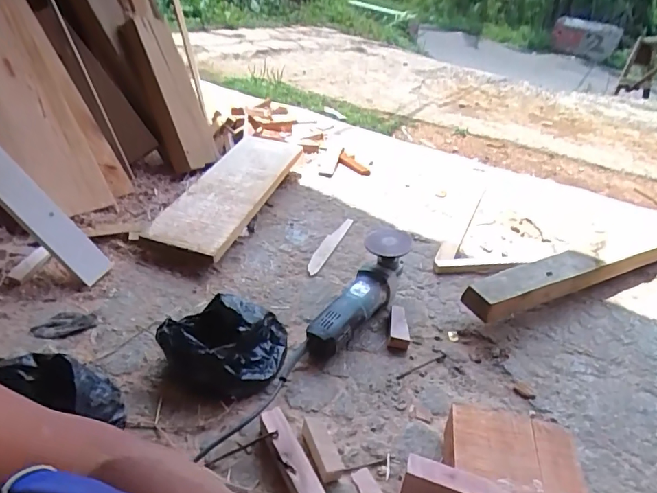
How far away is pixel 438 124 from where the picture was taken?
2053 mm

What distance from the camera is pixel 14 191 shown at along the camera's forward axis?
30.45 inches

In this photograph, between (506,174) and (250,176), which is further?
(506,174)

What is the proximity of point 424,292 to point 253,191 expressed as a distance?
0.433 m

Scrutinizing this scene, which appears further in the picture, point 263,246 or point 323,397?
point 263,246

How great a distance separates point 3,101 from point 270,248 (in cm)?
58.7

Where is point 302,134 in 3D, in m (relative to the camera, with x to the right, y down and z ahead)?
(-0.081, -0.350, 1.470)

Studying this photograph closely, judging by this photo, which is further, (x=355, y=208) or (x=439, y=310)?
(x=355, y=208)

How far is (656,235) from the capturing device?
1.094m

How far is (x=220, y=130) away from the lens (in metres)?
1.364

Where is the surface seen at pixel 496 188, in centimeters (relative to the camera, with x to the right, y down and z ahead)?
(46.7, -16.1, 131.0)

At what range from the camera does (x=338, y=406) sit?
0.690m

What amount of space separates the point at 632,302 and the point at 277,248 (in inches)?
28.90

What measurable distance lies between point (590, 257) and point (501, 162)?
0.926 metres

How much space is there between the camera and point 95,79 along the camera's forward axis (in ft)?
3.667

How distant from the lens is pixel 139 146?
1.149 metres

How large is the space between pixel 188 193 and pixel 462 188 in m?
0.738

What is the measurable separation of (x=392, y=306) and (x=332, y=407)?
247 mm

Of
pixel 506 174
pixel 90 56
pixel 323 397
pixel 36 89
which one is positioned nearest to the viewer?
pixel 323 397

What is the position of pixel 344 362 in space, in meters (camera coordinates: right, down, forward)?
(0.025, 0.187, 0.757)

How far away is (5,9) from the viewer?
966mm

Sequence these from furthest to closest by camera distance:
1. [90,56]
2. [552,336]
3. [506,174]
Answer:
[506,174] > [90,56] > [552,336]

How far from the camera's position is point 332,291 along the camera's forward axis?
35.47 inches
